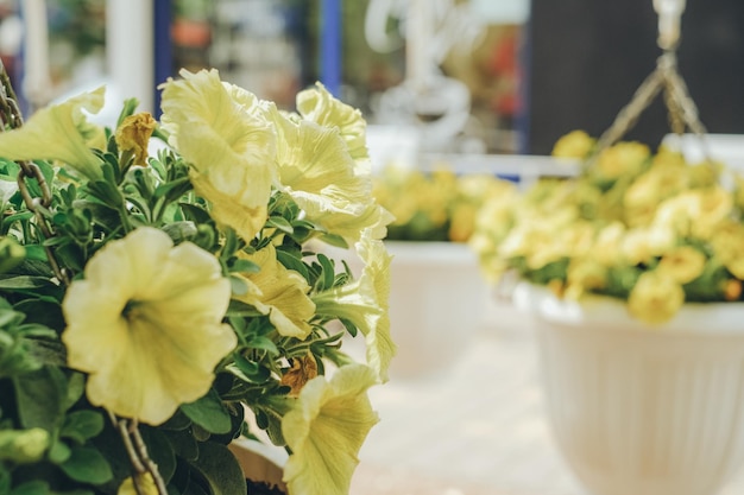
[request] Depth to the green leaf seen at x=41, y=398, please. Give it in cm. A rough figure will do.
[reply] 62 centimetres
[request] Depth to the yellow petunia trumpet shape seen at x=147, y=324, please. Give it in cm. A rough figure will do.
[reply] 62 centimetres
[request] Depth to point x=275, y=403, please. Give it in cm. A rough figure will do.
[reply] 65 centimetres
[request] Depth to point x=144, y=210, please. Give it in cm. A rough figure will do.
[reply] 64 centimetres
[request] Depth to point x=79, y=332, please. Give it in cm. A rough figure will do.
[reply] 60 centimetres
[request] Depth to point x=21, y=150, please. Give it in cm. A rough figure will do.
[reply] 62 centimetres
